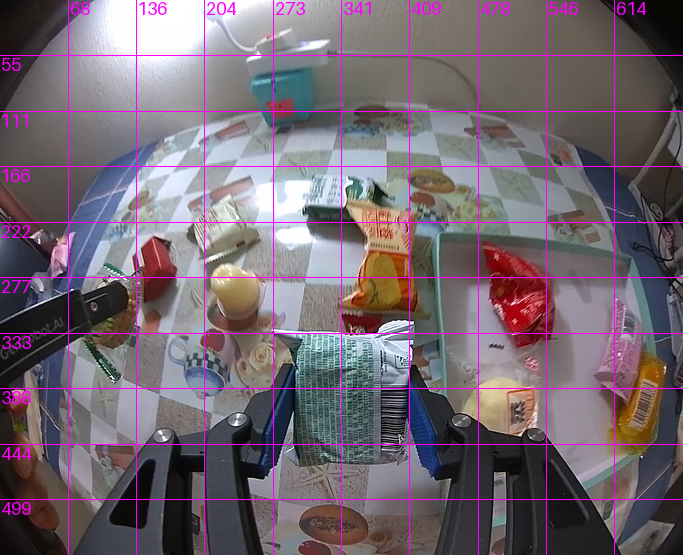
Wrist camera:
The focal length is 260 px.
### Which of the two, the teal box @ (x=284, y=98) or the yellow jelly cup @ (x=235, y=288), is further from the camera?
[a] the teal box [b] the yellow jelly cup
[a]

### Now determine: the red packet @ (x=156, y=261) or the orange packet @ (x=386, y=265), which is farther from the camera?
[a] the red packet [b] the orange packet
[a]

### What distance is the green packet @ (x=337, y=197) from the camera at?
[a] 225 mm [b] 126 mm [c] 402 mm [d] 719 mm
[a]

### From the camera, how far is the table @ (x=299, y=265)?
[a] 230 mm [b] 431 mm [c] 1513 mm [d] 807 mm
[a]

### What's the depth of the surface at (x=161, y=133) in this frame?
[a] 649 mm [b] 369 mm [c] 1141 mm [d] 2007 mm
[b]

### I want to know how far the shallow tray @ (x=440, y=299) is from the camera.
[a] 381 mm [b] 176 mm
[b]

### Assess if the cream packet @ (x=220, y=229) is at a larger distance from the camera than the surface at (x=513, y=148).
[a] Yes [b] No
[b]

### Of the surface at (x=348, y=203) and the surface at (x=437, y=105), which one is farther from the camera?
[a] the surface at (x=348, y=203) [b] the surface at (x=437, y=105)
[b]

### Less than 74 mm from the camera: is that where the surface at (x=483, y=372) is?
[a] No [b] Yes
[a]

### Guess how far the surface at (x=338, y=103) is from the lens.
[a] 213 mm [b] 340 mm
[b]

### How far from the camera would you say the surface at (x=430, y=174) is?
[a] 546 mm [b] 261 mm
[b]

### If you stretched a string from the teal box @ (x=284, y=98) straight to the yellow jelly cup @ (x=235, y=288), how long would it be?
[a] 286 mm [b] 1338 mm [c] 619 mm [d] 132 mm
[a]

